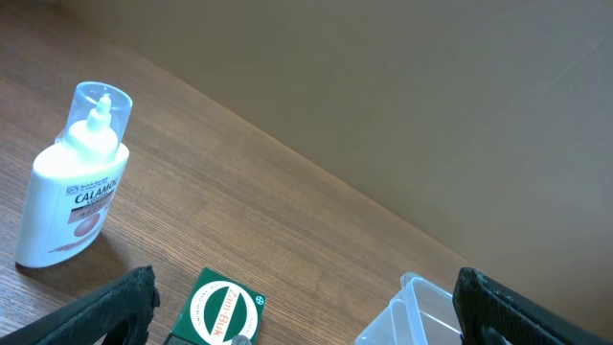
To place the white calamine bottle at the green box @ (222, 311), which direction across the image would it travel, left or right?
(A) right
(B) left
(A) right
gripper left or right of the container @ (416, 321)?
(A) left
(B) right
(A) left
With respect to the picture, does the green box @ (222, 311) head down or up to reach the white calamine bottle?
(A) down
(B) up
(B) up
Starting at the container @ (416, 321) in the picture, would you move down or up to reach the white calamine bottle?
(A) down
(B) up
(B) up
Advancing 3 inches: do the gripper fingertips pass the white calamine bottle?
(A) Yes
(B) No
(B) No
